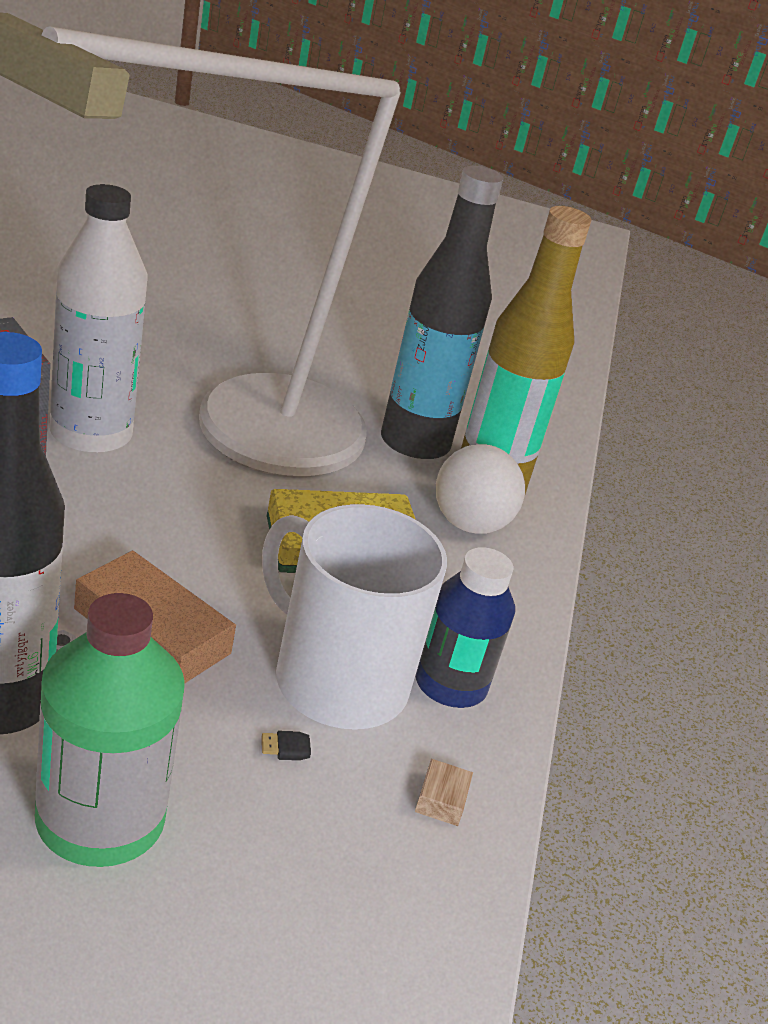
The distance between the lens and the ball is ninety centimetres.
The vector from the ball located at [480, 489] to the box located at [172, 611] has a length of twenty-five centimetres.
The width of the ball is six centimetres.
